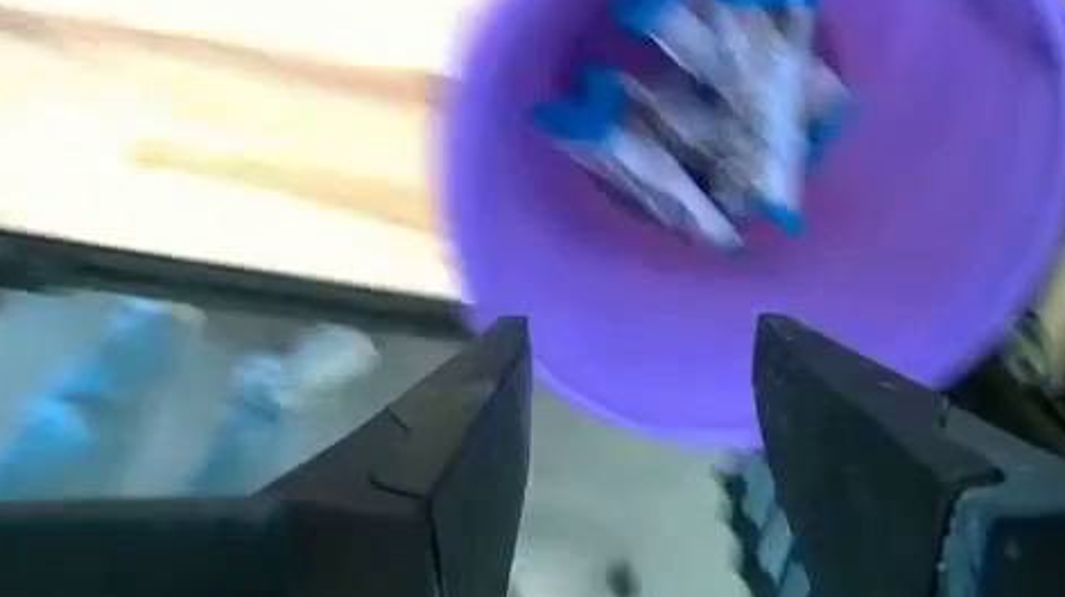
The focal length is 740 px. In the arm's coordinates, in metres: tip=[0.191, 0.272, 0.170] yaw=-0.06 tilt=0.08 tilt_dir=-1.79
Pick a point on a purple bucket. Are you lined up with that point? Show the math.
Purple bucket: pixel (910, 274)
Where the gripper would land: (622, 76)
Gap right in the picture ≈ 0.084 m
Gap up in the picture ≈ -0.042 m
Picture right, in the arm's axes = (cos(yaw), sin(yaw)) = (cos(-0.06), sin(-0.06)) = (0.998, -0.060)
Picture up, in the arm's axes = (-sin(yaw), cos(yaw)) = (0.060, 0.998)
Move = gap right × picture right + gap up × picture up = 0.084 × (0.998, -0.060) + (-0.042) × (0.060, 0.998) = (0.081, -0.047) m
New position = tip + move = (0.191, 0.272) + (0.081, -0.047) = (0.272, 0.225) m
Length of the move = √(0.081² + (-0.047)²) = 0.094 m
Lined up (within 0.02 m)? 0.094 ≥ 0.02, so no
